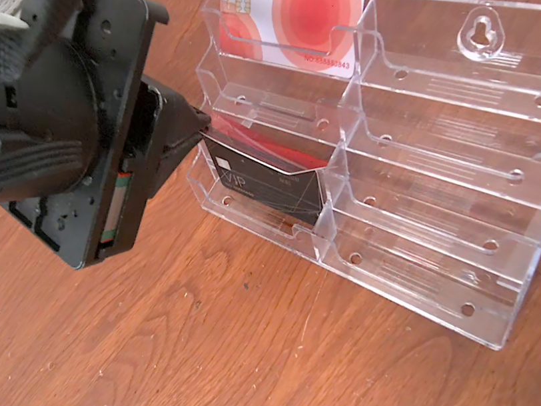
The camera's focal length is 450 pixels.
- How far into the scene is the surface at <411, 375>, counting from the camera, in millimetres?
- 235 millimetres.
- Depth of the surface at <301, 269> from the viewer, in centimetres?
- 28.0 centimetres.
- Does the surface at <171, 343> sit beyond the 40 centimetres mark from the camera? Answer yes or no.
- No.
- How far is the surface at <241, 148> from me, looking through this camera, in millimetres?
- 281 millimetres.
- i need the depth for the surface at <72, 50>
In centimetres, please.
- 15.5 centimetres.
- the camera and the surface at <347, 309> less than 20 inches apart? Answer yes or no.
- Yes.
